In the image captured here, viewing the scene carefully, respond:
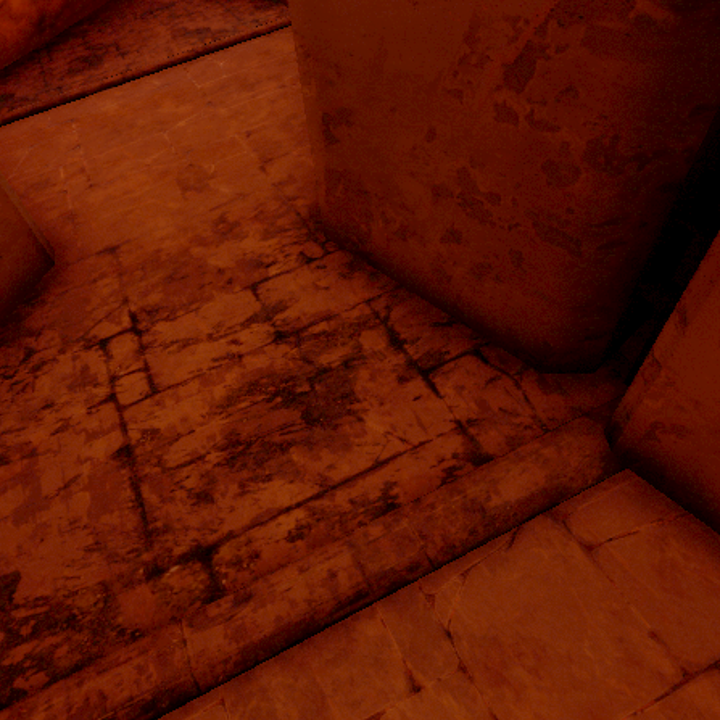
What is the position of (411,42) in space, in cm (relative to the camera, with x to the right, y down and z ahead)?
(23, -148, 243)

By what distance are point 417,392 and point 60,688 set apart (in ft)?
7.78

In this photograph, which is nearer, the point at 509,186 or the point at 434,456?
the point at 509,186

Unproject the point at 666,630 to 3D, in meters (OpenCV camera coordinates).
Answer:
(1.28, 1.15, 2.37)

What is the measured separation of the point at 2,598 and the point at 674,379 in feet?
11.1

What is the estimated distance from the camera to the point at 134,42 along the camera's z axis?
7.31 m

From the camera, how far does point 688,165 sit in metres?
2.13

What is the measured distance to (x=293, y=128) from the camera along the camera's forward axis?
17.3ft

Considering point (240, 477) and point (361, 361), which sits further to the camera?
point (361, 361)

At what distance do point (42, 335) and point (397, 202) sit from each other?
2821 mm

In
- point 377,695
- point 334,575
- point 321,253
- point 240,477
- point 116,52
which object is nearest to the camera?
point 377,695

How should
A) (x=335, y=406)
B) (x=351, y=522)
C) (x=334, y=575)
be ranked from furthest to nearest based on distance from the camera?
(x=335, y=406)
(x=351, y=522)
(x=334, y=575)

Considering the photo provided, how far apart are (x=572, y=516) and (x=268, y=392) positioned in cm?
181

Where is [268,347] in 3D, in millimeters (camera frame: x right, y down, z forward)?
(-648, -91, 3487)

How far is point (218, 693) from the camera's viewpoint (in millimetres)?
2264

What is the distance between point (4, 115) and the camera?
614 centimetres

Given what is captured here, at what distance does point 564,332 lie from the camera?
2911 mm

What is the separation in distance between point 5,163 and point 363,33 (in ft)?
16.4

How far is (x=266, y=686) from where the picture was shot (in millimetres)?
2276

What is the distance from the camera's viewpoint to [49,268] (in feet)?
13.7

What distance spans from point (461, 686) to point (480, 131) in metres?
2.46

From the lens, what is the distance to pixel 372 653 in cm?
235

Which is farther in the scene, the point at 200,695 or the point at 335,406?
the point at 335,406
